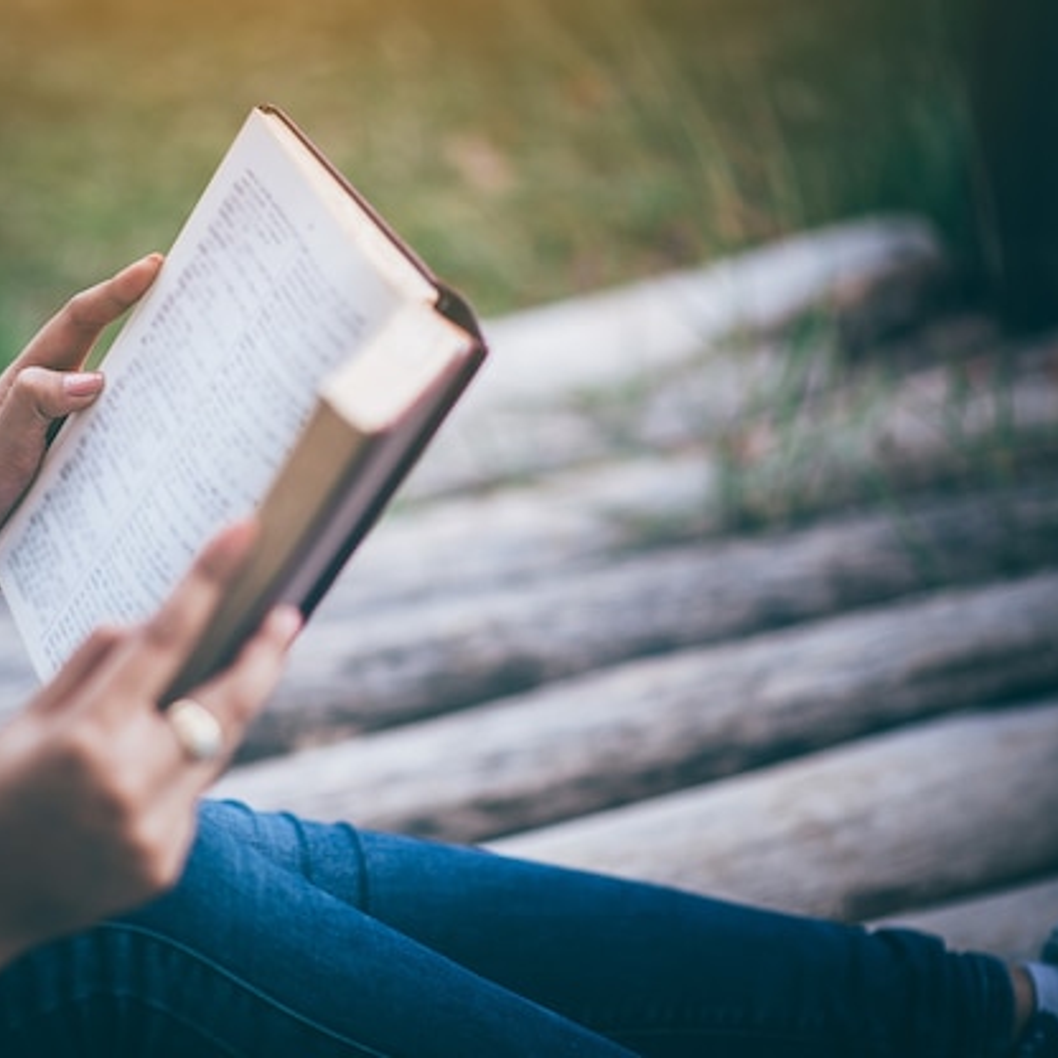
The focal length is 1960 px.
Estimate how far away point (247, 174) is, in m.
0.731
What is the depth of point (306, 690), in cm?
116.9
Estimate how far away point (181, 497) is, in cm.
70.8
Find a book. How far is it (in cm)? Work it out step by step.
Pixel: (240, 408)
Endpoints: (47, 677), (377, 214)
Size in the image = sqrt((377 - 47)**2 + (677 - 214)**2) = 569 px
True size ~ 20.3 cm
Distance from the camera = focal length * true size / size in the image = 1960 * 20.3 / 569 = 69.9 cm
